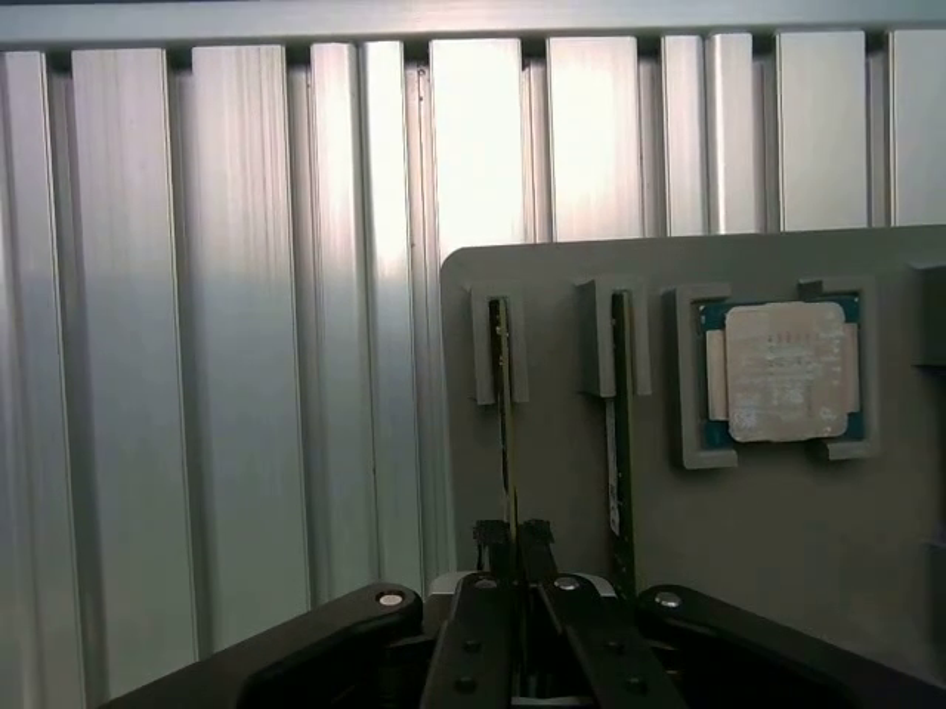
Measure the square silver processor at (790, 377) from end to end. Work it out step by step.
Real size ≈ 4.3 cm
Edge pixels: (787, 303), (793, 441)
Size in the image = √((793 − 787)² + (441 − 303)²) = 138 px
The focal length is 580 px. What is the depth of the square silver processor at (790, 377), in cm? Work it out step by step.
Distance = focal length × real size ÷ size in the image = 580 × 4.3 ÷ 138 = 18.1 cm
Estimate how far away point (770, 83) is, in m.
0.199
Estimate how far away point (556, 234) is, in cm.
19.7
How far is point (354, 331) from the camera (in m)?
0.197
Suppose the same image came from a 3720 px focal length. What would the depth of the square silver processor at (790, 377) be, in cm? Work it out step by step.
Distance = focal length × real size ÷ size in the image = 3720 × 4.3 ÷ 138 = 115.9 cm
